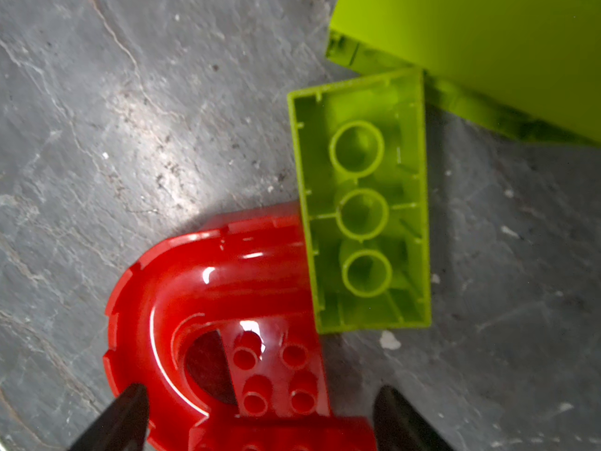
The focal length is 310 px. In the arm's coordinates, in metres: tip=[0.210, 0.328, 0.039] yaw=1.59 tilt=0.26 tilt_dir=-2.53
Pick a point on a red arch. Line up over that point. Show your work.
Red arch: at (174, 289)
Spot straight below the gripper: (264, 378)
Offset right in the image ≈ -0.033 m
Offset up in the image ≈ 0.025 m
Image right, in the arm's axes = (cos(yaw), sin(yaw)) = (cos(1.59), sin(1.59)) = (-0.019, 1.000)
Image up, in the arm's axes = (-sin(yaw), cos(yaw)) = (-1.000, -0.019)
Move = offset right · image right + offset up · image up = -0.033 · (-0.019, 1.000) + 0.025 · (-1.000, -0.019) = (-0.024, -0.033) m
Goal = tip + move = (0.210, 0.328) + (-0.024, -0.033) = (0.186, 0.295) m
Distance to move = √((-0.024)² + (-0.033)²) = 0.041 m
Lined up to begin with (within 0.02 m)? 0.041 ≥ 0.02, so no
